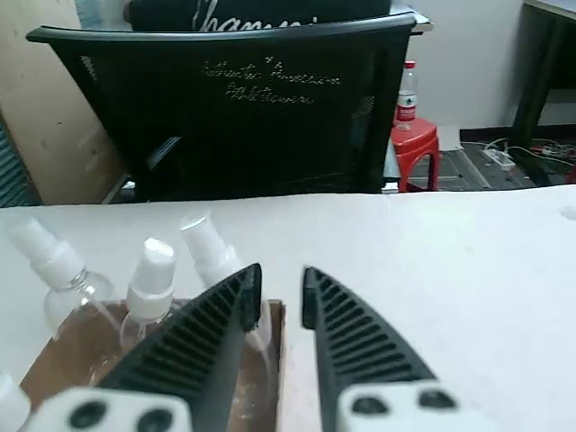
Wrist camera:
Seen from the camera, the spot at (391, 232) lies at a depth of 45.7 cm.
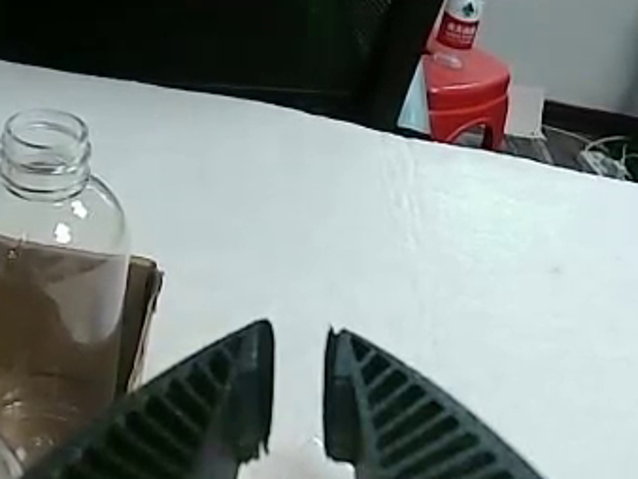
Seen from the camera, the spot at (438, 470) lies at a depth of 10.4 cm.
